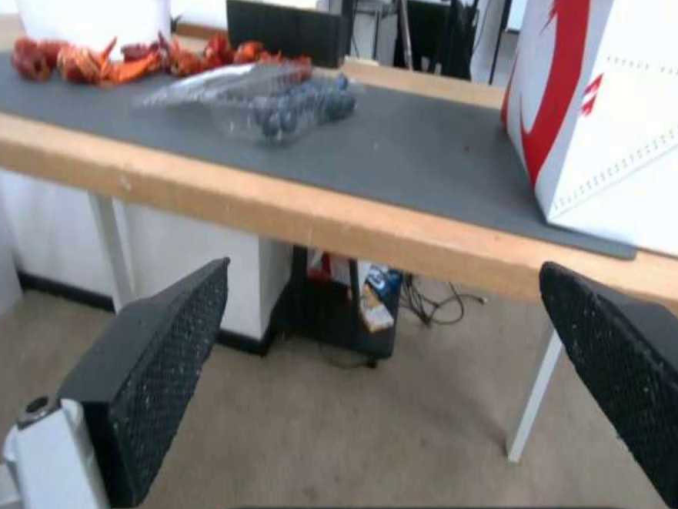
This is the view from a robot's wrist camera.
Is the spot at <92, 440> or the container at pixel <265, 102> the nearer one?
The spot at <92, 440>.

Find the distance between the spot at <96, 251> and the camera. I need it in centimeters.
Roughly 134.5 cm.

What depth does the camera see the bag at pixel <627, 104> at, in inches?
Roughly 9.8 in.

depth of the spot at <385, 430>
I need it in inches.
Roughly 44.4 in.

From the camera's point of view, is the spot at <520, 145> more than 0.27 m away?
Yes.

